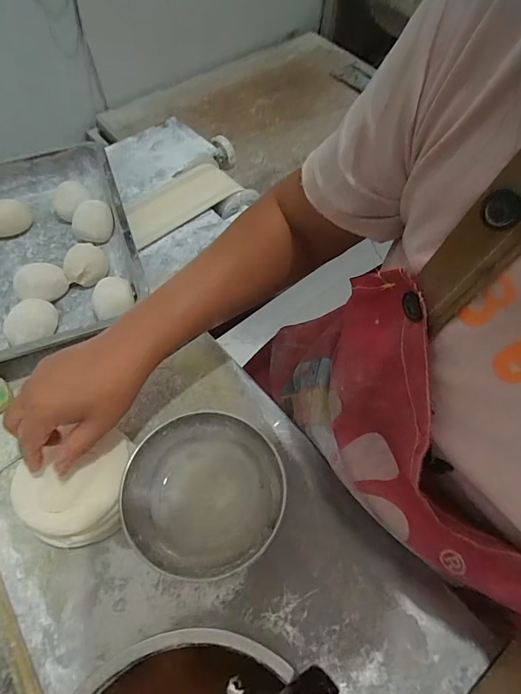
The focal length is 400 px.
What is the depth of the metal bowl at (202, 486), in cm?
38.6
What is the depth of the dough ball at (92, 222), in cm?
55.5
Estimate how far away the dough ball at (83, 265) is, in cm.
52.0
